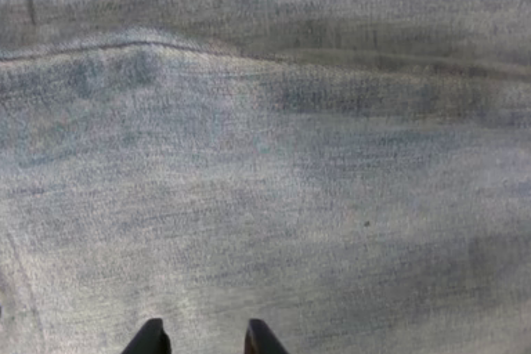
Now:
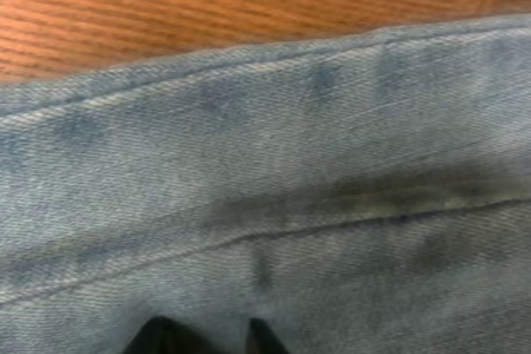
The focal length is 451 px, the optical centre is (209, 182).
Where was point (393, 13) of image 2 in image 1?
out of view
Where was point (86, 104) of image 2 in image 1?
out of view
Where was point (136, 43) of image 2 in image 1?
out of view
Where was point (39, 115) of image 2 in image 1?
out of view
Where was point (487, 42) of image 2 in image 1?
out of view
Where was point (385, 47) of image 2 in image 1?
out of view
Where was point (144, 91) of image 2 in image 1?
out of view
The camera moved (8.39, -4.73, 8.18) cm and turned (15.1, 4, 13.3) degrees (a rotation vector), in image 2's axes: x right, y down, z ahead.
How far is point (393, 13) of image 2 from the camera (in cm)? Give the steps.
Match in image 1: out of view, so can't triangulate
Depth ≈ 10.1 cm
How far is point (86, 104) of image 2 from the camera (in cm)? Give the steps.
Match in image 1: out of view, so can't triangulate
Depth ≈ 9.0 cm
